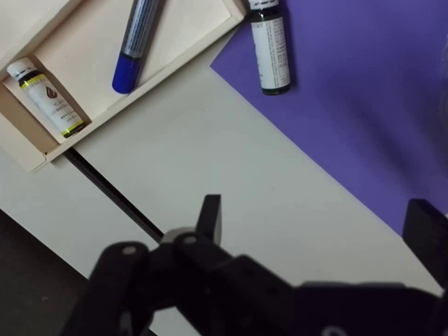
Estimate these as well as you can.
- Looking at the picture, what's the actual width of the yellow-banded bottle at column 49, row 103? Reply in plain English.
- roughly 2.4 centimeters
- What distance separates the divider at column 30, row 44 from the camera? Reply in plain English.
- It's roughly 31.0 centimeters from the lens.
